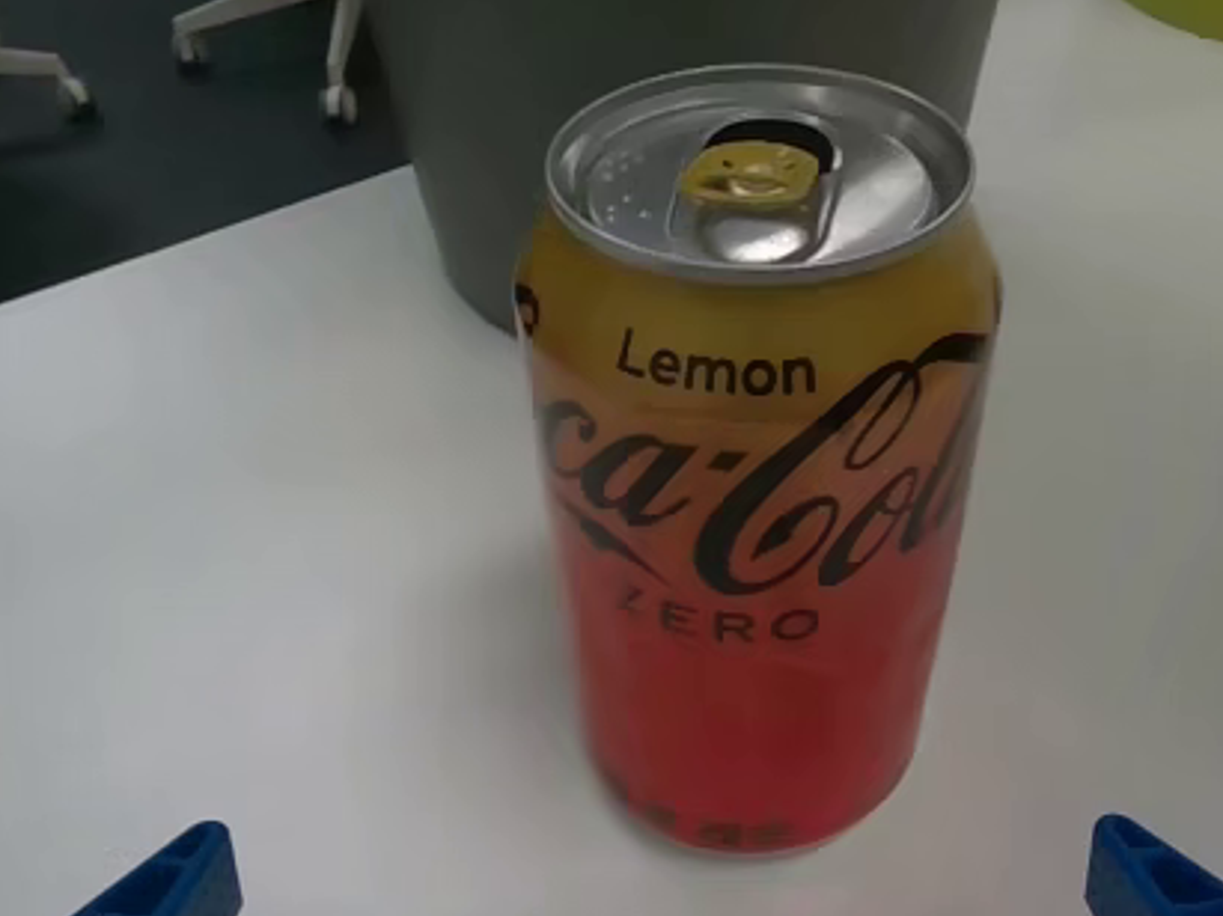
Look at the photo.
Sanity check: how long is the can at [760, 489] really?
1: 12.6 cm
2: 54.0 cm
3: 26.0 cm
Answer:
1
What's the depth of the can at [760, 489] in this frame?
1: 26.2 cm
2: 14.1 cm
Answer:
2
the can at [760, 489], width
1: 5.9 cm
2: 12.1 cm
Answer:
1
